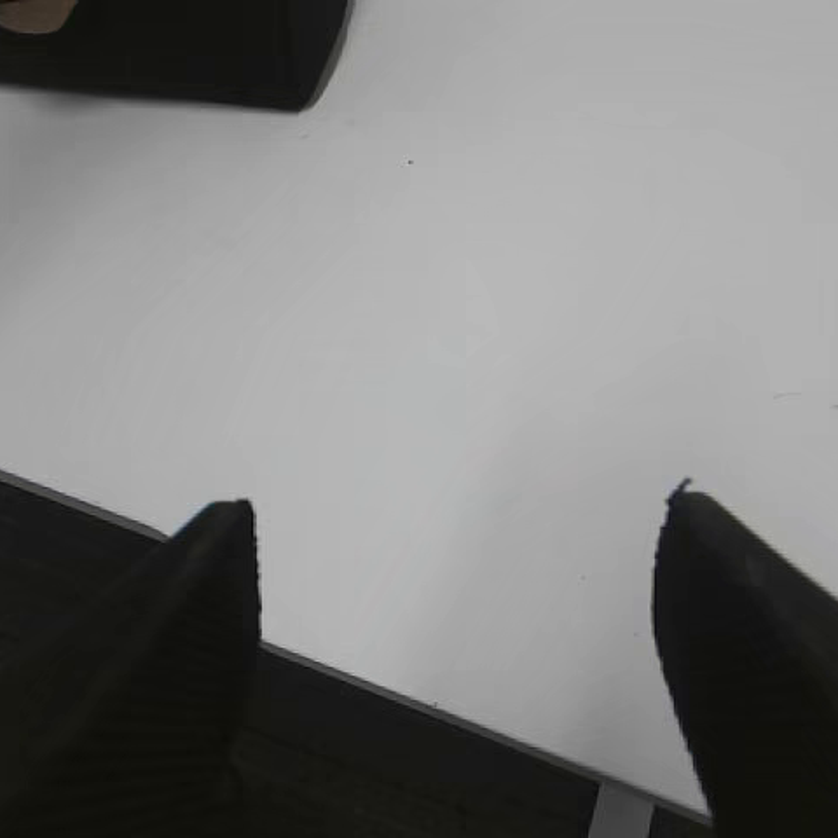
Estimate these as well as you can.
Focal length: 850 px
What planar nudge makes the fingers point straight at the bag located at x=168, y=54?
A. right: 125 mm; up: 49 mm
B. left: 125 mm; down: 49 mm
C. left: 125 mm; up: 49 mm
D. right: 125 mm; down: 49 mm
C. left: 125 mm; up: 49 mm
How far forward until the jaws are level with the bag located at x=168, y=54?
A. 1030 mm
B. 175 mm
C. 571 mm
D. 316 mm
D. 316 mm
